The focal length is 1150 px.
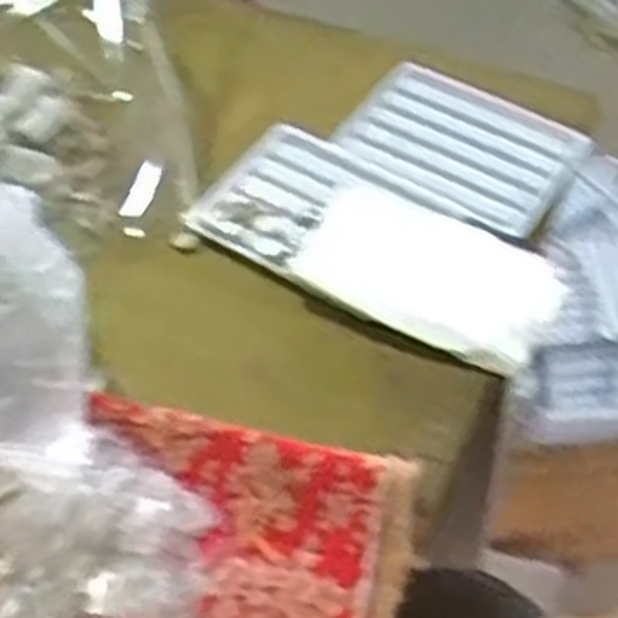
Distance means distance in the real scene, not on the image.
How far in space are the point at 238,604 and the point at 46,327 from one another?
0.475 feet

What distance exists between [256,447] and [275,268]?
0.12 meters

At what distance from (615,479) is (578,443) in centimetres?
9.6

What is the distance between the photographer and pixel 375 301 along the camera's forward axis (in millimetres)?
590

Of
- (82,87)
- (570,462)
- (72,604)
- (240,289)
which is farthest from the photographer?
(570,462)

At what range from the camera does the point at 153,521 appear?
521 millimetres

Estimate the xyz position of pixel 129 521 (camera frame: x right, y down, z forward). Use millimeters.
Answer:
(-79, 94, 519)

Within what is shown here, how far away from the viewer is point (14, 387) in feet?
1.62

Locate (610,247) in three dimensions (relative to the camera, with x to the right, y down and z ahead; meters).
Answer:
(0.284, -0.058, 1.067)

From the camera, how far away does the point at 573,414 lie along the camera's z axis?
99.1cm

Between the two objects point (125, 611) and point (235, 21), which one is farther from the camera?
point (235, 21)

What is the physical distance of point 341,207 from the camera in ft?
2.10

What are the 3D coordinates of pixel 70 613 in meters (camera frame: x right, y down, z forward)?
(-0.100, 0.128, 0.495)

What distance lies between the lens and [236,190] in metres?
0.66

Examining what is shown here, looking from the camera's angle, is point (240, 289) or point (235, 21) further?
point (235, 21)

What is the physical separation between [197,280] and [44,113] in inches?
5.55

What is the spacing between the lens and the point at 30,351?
19.35 inches

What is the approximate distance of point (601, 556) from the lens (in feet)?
3.99

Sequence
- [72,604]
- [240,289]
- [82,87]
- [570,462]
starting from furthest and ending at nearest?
1. [570,462]
2. [82,87]
3. [240,289]
4. [72,604]

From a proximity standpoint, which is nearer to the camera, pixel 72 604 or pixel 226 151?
pixel 72 604

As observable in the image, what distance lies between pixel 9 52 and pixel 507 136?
32.0 centimetres

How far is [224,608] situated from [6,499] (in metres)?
0.11

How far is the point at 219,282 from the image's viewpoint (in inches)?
24.64
